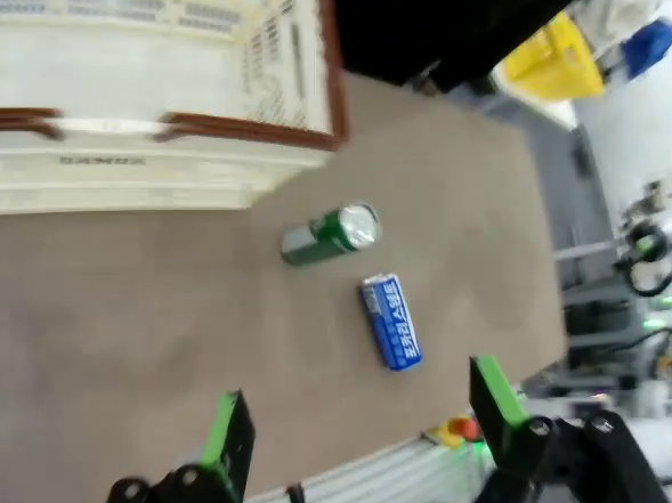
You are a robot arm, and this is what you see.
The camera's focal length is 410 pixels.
| depth reading for point column 422, row 102 | 752 mm |
| depth reading for point column 217, row 390 | 438 mm |
| depth reading for point column 296, row 202 | 545 mm |
